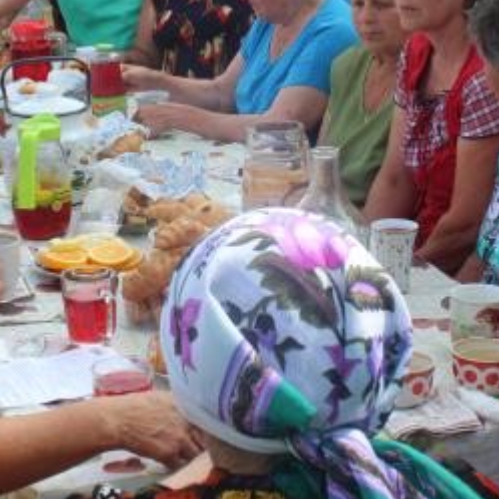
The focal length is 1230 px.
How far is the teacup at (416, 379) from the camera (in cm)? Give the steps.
Edges: (424, 351), (409, 408)
True size ~ 10.0 cm
Apparent size = sqrt((424 - 409)**2 + (408 - 351)**2) = 59 px
Distance = focal length * true size / apparent size = 1230 * 10.0 / 59 = 208.5 cm
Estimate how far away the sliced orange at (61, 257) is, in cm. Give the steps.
Edges: (35, 260), (87, 258)
True size ~ 11.6 cm
Apparent size = sqrt((87 - 35)**2 + (260 - 258)**2) = 52 px
Distance = focal length * true size / apparent size = 1230 * 11.6 / 52 = 274.4 cm
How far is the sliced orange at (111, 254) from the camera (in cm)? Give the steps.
Edges: (88, 249), (140, 259)
True size ~ 11.7 cm
Apparent size = sqrt((140 - 88)**2 + (259 - 249)**2) = 53 px
Distance = focal length * true size / apparent size = 1230 * 11.7 / 53 = 271.5 cm
